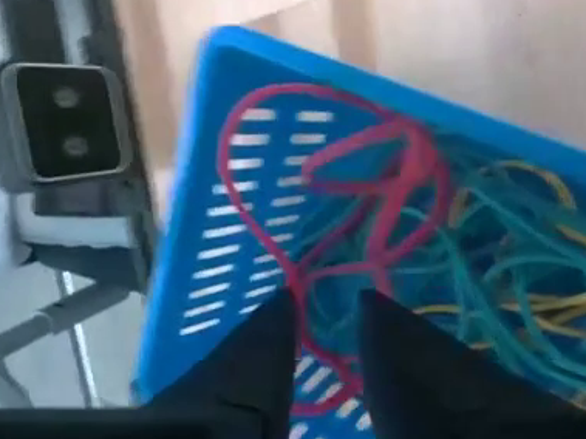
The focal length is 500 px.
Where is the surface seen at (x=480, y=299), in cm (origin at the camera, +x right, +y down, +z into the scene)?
(5.0, 2.2, 13.7)

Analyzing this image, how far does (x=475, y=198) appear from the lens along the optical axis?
0.14 m

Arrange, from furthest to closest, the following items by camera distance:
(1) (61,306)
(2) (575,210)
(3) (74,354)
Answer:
(3) (74,354), (1) (61,306), (2) (575,210)

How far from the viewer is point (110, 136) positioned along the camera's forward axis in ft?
0.65

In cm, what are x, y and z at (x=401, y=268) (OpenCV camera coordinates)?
(3.2, 1.5, 15.1)

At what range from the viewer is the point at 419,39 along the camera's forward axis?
0.470ft

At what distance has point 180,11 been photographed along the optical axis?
18.7 centimetres

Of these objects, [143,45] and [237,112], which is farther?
[143,45]

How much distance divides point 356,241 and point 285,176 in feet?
0.10

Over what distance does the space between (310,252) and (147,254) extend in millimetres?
90

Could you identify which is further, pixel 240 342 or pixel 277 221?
pixel 277 221

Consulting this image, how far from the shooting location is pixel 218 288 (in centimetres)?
15.7

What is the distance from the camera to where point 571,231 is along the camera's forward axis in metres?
0.12

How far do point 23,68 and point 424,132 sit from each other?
13.7 centimetres

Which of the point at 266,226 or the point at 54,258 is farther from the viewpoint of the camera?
the point at 54,258

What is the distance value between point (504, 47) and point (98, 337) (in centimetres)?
176.6

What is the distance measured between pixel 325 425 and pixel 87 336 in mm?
1757

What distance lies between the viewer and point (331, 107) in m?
0.15

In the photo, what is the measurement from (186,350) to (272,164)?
0.212 feet

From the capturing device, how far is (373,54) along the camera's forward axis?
15.1 centimetres

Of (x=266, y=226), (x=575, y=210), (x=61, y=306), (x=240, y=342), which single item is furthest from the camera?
(x=61, y=306)

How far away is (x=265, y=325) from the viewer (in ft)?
0.28

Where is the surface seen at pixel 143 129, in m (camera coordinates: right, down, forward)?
(-0.063, -0.038, 0.210)
